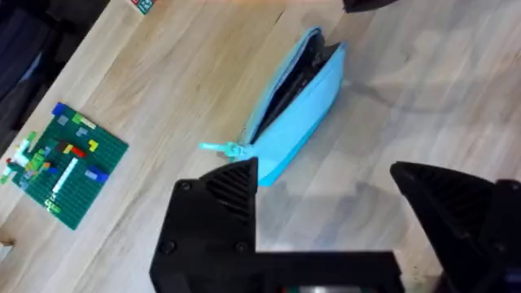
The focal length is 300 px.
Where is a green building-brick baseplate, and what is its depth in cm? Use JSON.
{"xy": [73, 199], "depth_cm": 48.8}
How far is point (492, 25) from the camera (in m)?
0.430
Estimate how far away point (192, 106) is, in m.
0.489
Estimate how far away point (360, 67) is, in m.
0.452
